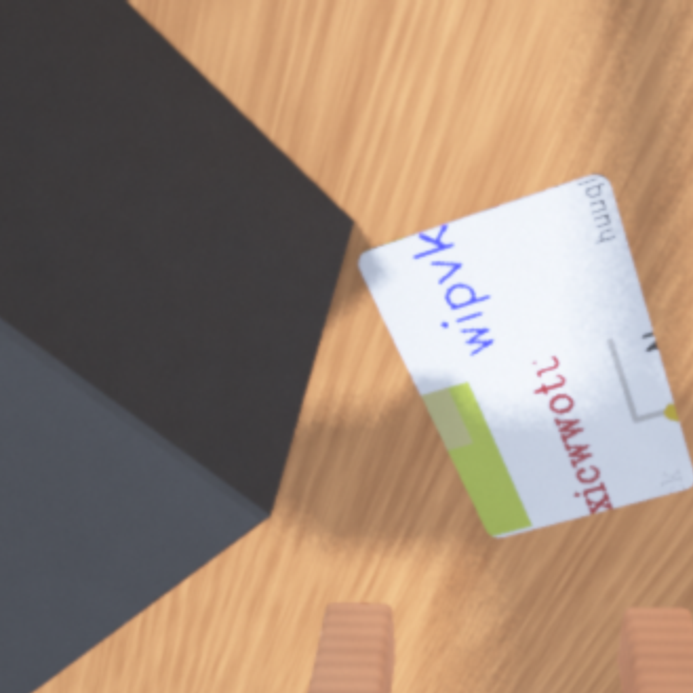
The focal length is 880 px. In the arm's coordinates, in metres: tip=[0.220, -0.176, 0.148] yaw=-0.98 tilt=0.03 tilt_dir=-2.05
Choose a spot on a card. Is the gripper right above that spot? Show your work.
Card: at (536, 357)
Going straight down, the gripper lands at: (496, 348)
Offset right in the picture ≈ 0.008 m
Offset up in the picture ≈ -0.002 m
Picture right, in the arm's axes = (cos(yaw), sin(yaw)) = (cos(-0.98), sin(-0.98)) = (0.557, -0.830)
Picture up, in the arm's axes = (-sin(yaw), cos(yaw)) = (0.830, 0.557)
Move = offset right × picture right + offset up × picture up = 0.008 × (0.557, -0.830) + (-0.002) × (0.830, 0.557) = (0.003, -0.008) m
Goal = tip + move = (0.220, -0.176) + (0.003, -0.008) = (0.223, -0.184) m
Distance to move = √(0.003² + (-0.008)²) = 0.009 m
Lined up (within 0.02 m)? 0.009 < 0.02, so yes
